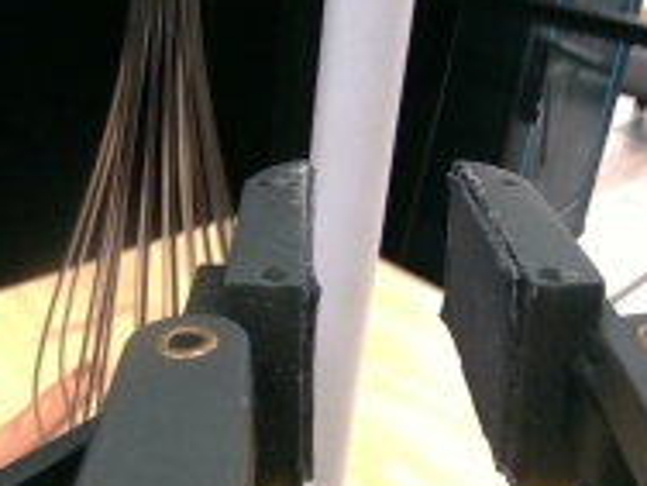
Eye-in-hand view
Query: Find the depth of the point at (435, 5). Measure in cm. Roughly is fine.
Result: 139
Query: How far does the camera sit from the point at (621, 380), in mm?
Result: 69
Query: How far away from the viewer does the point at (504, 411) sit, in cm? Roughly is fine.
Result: 8
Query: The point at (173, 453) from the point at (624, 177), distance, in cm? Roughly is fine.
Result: 298
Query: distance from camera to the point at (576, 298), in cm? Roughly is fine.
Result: 8
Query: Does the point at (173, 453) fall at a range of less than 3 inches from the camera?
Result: Yes
